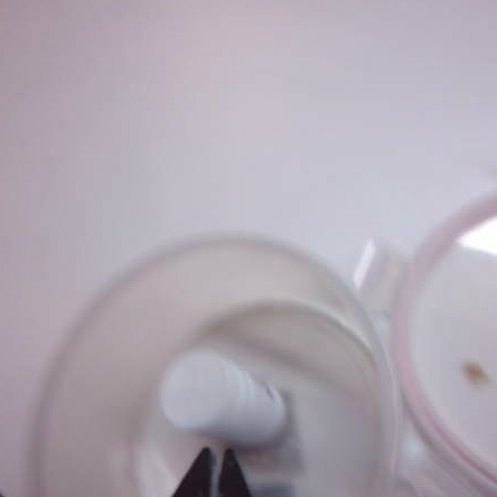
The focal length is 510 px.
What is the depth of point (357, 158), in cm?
30.8
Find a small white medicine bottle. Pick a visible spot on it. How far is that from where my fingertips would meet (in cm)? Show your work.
Where the fingertips would meet: at (214, 450), depth ~ 9.6 cm
Small white medicine bottle: at (219, 397), depth ~ 19.9 cm
Forward = object depth - fingertip depth = 19.9 - 9.6 = 10.3 cm
Right of the fingertips ~ -0.7 cm
Down from the fingertips ~ 2.0 cm
Straight-line distance = sqrt(forward**2 + right**2 + down**2) = sqrt(10.3**2 + (-0.7)**2 + 2.0**2) = 10.5 cm
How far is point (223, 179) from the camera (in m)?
0.343
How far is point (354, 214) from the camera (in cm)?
29.2
